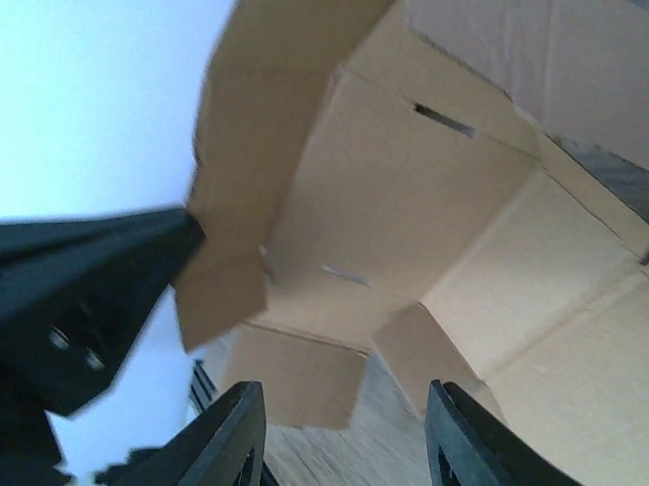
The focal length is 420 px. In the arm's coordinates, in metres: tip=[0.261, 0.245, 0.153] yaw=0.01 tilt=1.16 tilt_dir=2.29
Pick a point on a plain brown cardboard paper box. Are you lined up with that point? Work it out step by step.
Plain brown cardboard paper box: pixel (449, 247)
Going straight down, the gripper lands at: (637, 403)
Offset right in the picture ≈ -0.076 m
Offset up in the picture ≈ 0.087 m
Picture right, in the arm's axes = (cos(yaw), sin(yaw)) = (cos(0.01), sin(0.01)) = (1.000, 0.010)
Picture up, in the arm's axes = (-sin(yaw), cos(yaw)) = (-0.010, 1.000)
Move = offset right × picture right + offset up × picture up = -0.076 × (1.000, 0.010) + 0.087 × (-0.010, 1.000) = (-0.077, 0.086) m
Goal = tip + move = (0.261, 0.245) + (-0.077, 0.086) = (0.184, 0.331) m
Distance to move = √((-0.077)² + 0.086²) = 0.115 m
Lined up (within 0.02 m)? 0.115 ≥ 0.02, so no
